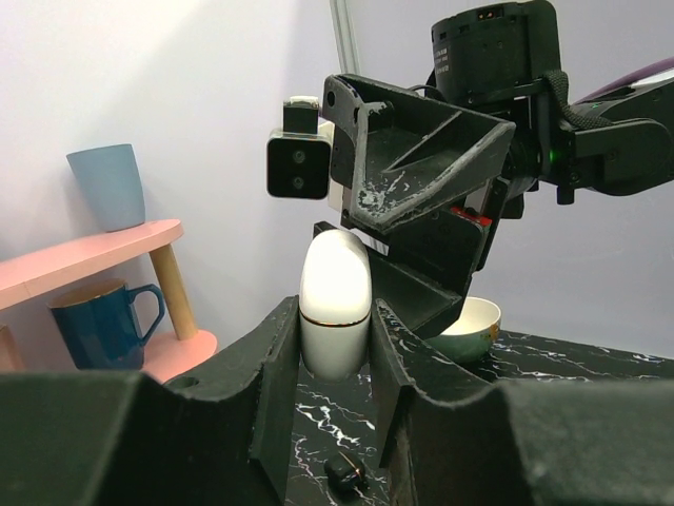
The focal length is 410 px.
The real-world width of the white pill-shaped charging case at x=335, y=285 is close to 21 mm.
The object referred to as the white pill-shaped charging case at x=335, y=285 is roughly 48 mm long.
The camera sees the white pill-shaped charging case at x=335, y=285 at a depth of 119 mm.
